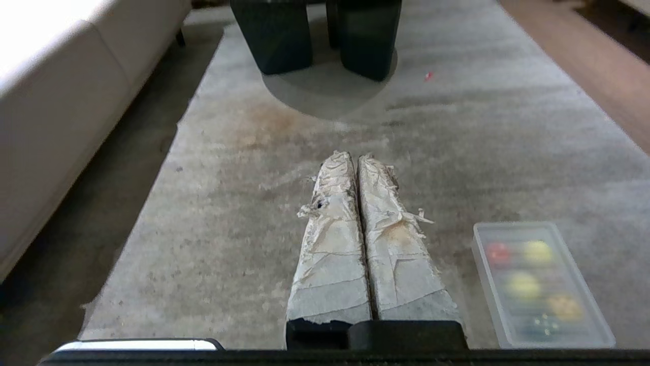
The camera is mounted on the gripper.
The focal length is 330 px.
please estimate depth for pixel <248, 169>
Around 107.9 cm.
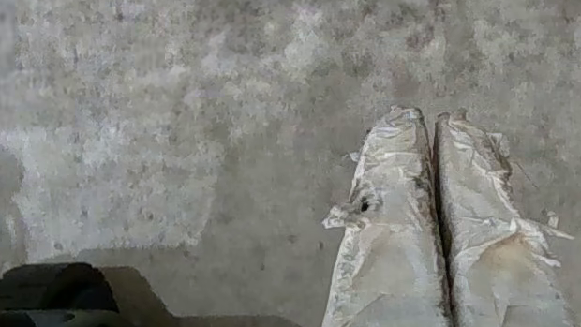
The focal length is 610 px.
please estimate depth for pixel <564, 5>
Around 51.1 cm.
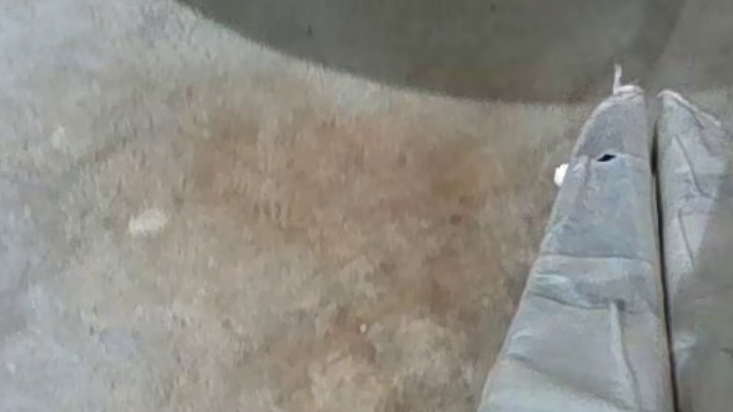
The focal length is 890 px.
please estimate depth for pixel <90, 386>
Around 67.6 cm.
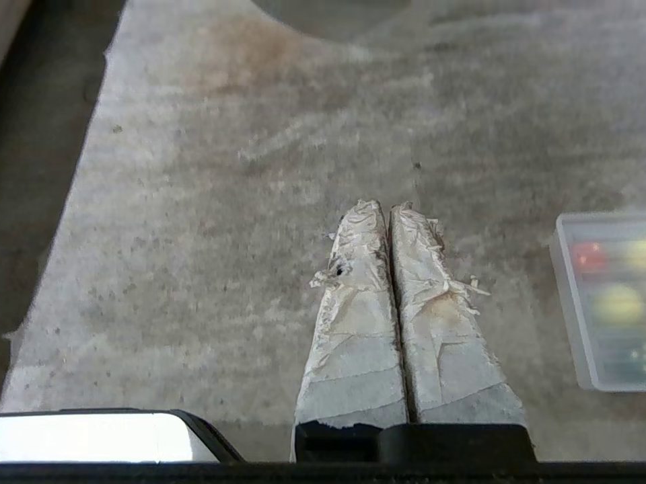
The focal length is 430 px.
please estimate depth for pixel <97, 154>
Around 98.0 cm.
